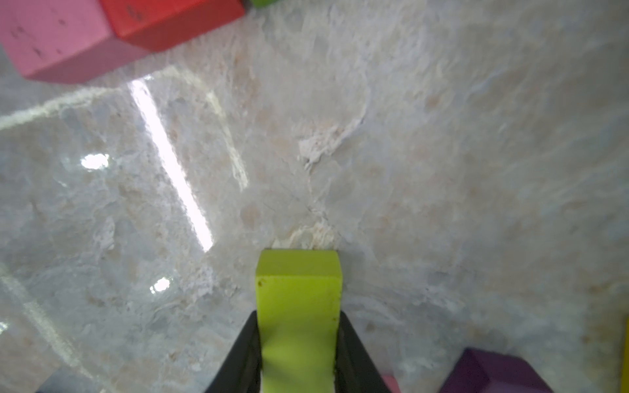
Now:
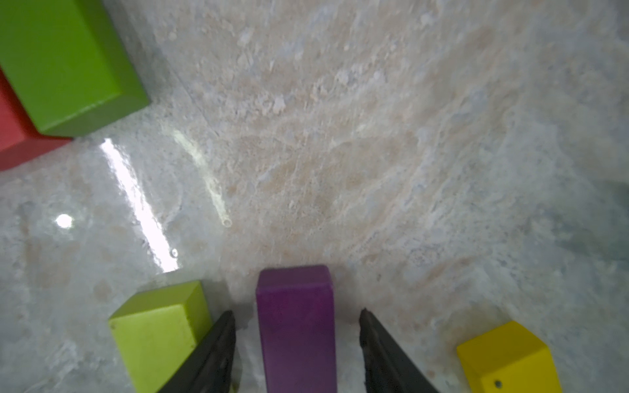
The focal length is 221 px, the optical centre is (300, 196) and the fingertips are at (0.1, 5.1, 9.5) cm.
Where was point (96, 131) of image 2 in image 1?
[275, 3]
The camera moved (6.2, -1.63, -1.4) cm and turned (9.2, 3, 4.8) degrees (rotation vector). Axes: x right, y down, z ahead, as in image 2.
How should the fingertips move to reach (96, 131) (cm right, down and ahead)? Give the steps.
Match in image 1: (275, 3)
Lens distortion: small
Without the rotation = (275, 3) rotated by (-9.2, -3, -4.8) degrees = (254, 60)
Shift in x = 254 - 96 = 158 px
Pixels from centre = 254 - 300 = -46 px
Depth = (focal length * move right - pixels from centre * move ahead) / shift = (221 * 6.2 - (-46) * (-1.4)) / 158 = (1370.2 - 64.4) / 158 = 1305.8 / 158 = 8.3 cm
Right of the camera = (x - centre x) * depth / focal length = (96 - 300) * 8.3 / 221 = -7.7 cm
Down from the camera = (y - centre y) * depth / focal length = (131 - 196) * 8.3 / 221 = -2.4 cm
Offset = (right, down, depth) - fingertips = (-7.7, -2.4, 8.3) - (0.1, 5.1, 9.5) = (-7.8, -7.5, -1.2) cm
Between the fingers? no
